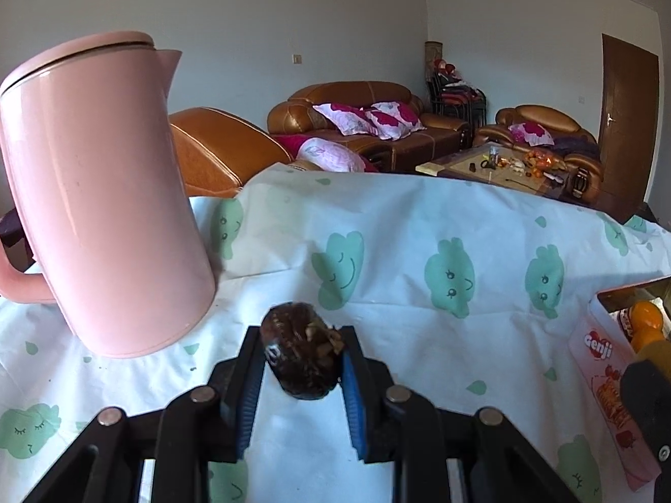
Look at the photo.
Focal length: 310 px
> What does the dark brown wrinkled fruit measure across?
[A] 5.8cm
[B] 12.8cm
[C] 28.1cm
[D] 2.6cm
D
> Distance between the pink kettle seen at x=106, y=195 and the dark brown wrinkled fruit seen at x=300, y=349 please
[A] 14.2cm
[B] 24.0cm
A
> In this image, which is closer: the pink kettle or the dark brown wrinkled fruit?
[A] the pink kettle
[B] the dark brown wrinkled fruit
B
